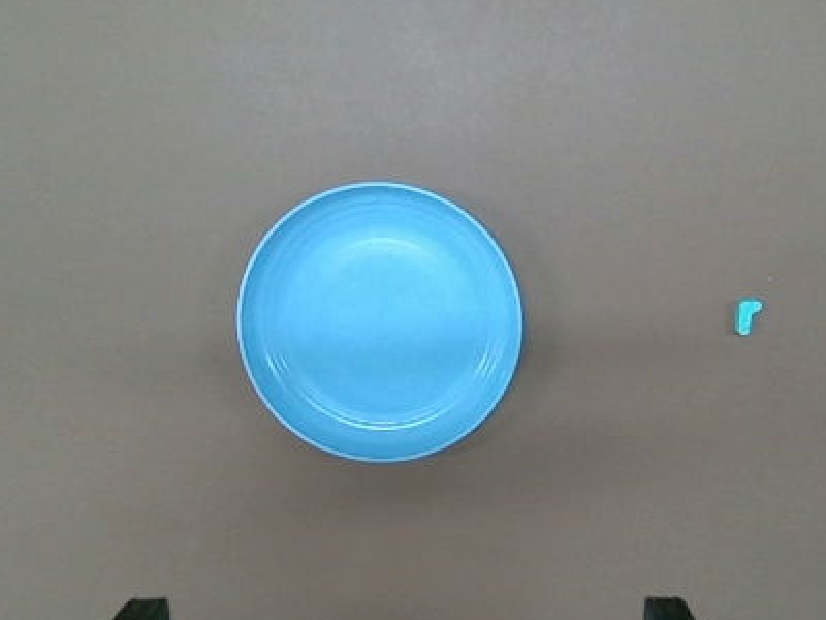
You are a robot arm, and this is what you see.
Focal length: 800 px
Operator: Would a ruler show the blue plate @ (378, 319) as wider than 10cm? (yes/no)
Robot: Yes
Operator: Work out how far the blue plate @ (378, 319) is from the camera's viewpoint. Report lengths in cm.
Robot: It's 57.2cm away.
